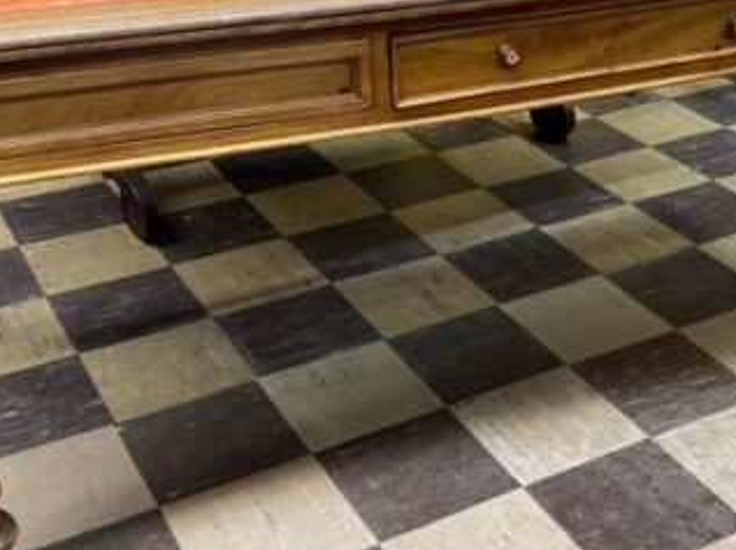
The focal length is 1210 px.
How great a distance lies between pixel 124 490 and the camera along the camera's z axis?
1.81m

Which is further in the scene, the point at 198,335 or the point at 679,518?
the point at 198,335

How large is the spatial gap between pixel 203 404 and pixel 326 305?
352 mm

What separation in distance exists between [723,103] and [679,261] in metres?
0.88

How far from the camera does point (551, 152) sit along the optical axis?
2.80 metres

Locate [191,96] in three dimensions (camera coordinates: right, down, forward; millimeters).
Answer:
(-181, -186, 1282)

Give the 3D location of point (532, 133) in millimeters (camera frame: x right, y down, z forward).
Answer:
(400, -344, 2898)

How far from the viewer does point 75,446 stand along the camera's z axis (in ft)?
6.25

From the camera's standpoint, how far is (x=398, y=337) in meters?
2.13

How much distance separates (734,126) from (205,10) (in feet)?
6.45

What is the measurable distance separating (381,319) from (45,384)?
0.57m

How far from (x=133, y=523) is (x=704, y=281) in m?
1.12

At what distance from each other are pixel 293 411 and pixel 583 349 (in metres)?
0.50

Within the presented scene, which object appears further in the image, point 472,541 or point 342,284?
point 342,284

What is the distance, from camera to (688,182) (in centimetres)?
262

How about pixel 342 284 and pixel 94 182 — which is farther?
pixel 94 182

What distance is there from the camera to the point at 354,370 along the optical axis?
205 centimetres

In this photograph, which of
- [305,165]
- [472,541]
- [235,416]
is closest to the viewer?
[472,541]

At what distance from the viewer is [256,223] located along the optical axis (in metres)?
2.56

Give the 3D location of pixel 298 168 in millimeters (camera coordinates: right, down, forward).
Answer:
(-156, -246, 2807)

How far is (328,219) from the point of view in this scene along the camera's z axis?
8.40 ft

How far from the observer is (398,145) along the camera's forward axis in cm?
290

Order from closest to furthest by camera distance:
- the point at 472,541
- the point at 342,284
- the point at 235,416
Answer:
the point at 472,541, the point at 235,416, the point at 342,284
